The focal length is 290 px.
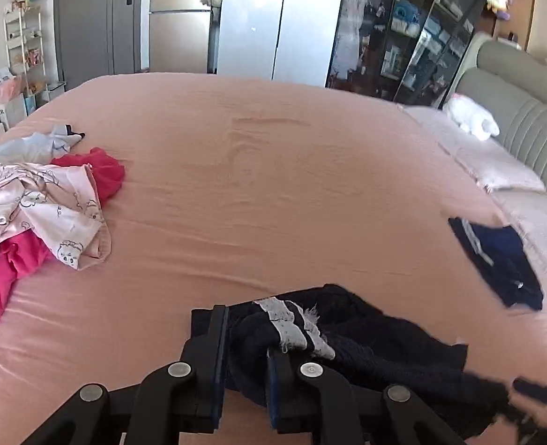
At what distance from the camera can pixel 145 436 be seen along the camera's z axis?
47 millimetres

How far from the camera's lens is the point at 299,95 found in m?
1.011

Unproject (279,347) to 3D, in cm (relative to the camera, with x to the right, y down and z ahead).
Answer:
(0.3, 4.3, 9.3)

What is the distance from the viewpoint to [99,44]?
73.18 inches

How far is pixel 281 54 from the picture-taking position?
1.748 metres

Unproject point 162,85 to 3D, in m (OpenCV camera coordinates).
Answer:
(-0.396, -0.516, 0.930)

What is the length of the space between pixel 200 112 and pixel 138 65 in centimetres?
191.0

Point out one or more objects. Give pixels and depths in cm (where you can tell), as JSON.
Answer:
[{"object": "bed", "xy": [248, 180], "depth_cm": 50.8}, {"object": "dark garment", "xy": [365, 340]}]

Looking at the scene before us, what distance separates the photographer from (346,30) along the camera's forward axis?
5.565ft

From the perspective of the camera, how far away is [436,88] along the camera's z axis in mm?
1868

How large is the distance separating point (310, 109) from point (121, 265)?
30.50 inches

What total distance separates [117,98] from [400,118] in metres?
1.077

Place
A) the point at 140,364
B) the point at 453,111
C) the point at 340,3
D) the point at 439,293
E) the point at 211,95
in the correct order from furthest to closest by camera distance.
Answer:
the point at 340,3 → the point at 453,111 → the point at 211,95 → the point at 439,293 → the point at 140,364

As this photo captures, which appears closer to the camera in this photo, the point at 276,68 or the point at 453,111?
the point at 453,111

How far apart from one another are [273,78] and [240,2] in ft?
1.989

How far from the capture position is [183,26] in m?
1.591

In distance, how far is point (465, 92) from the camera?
3.853 ft

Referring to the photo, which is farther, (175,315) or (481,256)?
(481,256)
